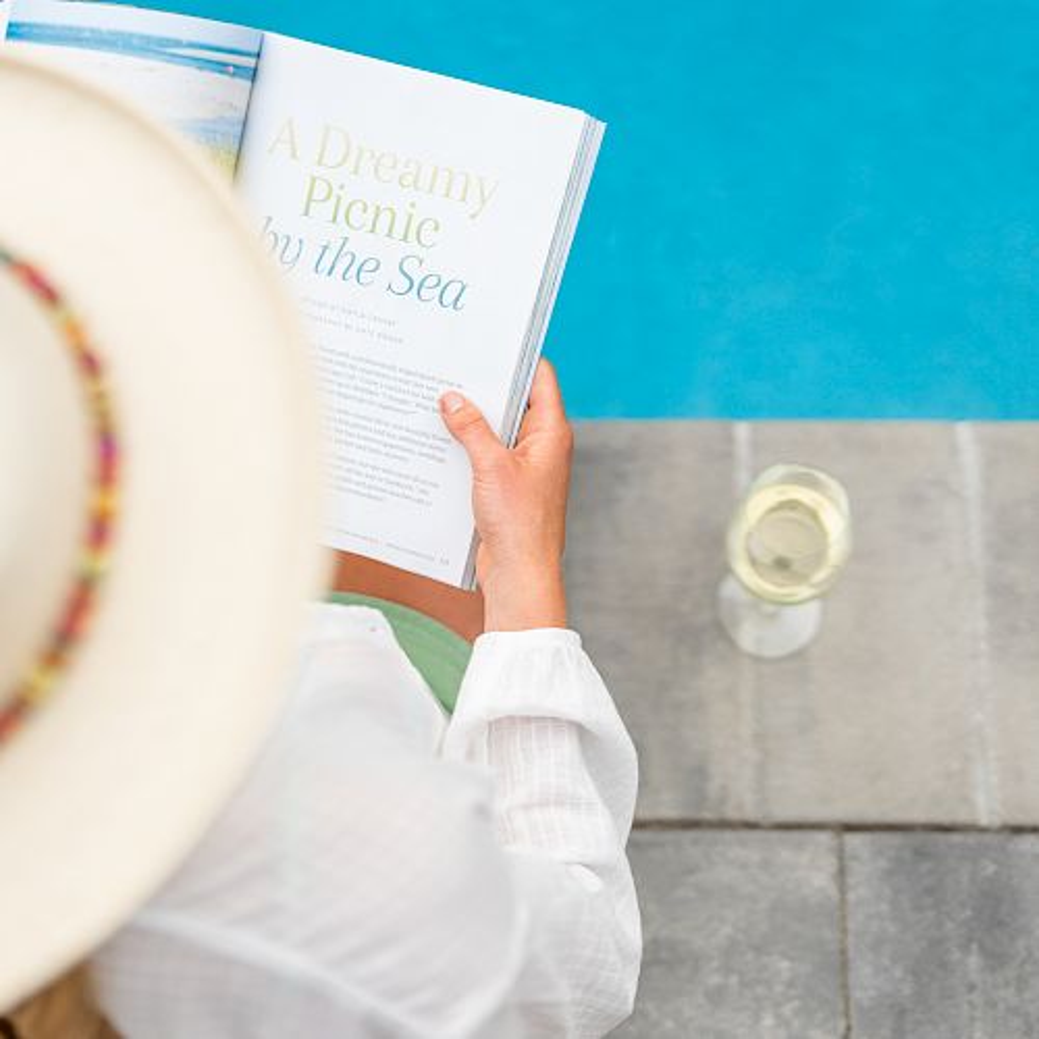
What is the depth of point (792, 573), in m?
1.24
